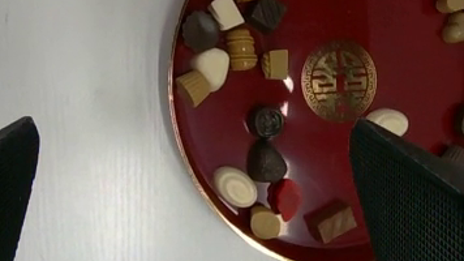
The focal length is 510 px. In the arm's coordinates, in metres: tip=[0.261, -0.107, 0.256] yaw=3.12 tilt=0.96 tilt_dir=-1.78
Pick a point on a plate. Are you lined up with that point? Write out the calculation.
Plate: at (364, 20)
Spot straight below the gripper: (113, 116)
Error right in the picture ~ 0.211 m
Error up in the picture ~ 0.080 m
Picture right, in the arm's axes = (cos(yaw), sin(yaw)) = (cos(3.12), sin(3.12)) = (-1.000, 0.022)
Picture up, in the arm's axes = (-sin(yaw), cos(yaw)) = (-0.022, -1.000)
Move = error right * picture right + error up * picture up = 0.211 * (-1.000, 0.022) + 0.080 * (-0.022, -1.000) = (-0.213, -0.075) m
New position = tip + move = (0.261, -0.107) + (-0.213, -0.075) = (0.048, -0.182) m
Distance to move = sqrt((-0.213)**2 + (-0.075)**2) = 0.226 m
Lined up (within 0.02 m)? 0.226 >= 0.02, so no
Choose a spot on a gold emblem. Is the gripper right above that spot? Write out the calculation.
Gold emblem: at (340, 72)
Spot straight below the gripper: (113, 116)
Error right in the picture ~ 0.188 m
Error up in the picture ~ 0.035 m
Picture right, in the arm's axes = (cos(yaw), sin(yaw)) = (cos(3.12), sin(3.12)) = (-1.000, 0.022)
Picture up, in the arm's axes = (-sin(yaw), cos(yaw)) = (-0.022, -1.000)
Move = error right * picture right + error up * picture up = 0.188 * (-1.000, 0.022) + 0.035 * (-0.022, -1.000) = (-0.189, -0.031) m
New position = tip + move = (0.261, -0.107) + (-0.189, -0.031) = (0.072, -0.138) m
Distance to move = sqrt((-0.189)**2 + (-0.031)**2) = 0.192 m
Lined up (within 0.02 m)? 0.192 >= 0.02, so no
